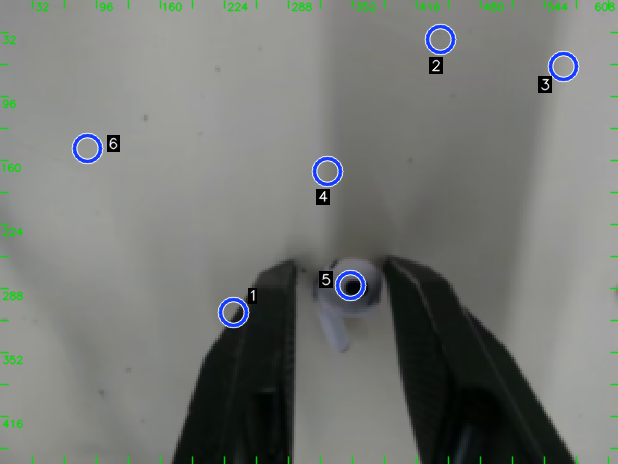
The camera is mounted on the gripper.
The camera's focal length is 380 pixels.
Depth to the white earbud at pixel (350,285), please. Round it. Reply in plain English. The distance from the camera to the white earbud at pixel (350,285) comes out to 0.09 meters.
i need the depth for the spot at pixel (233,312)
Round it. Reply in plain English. Seen from the camera, the spot at pixel (233,312) lies at a depth of 0.11 meters.
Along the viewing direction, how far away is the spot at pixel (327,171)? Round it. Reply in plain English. The image puts the spot at pixel (327,171) at a depth of 0.09 meters.
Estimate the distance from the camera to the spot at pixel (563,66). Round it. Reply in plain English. Looking through the camera, the spot at pixel (563,66) is about 0.08 meters away.
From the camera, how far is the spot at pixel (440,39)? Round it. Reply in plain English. The camera sees the spot at pixel (440,39) at a depth of 0.08 meters.
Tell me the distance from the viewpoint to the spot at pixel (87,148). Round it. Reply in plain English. From the look of it, the spot at pixel (87,148) is 0.09 meters from the camera.
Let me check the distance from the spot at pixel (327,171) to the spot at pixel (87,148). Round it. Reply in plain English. A straight line from the spot at pixel (327,171) to the spot at pixel (87,148) would be 0.06 meters long.
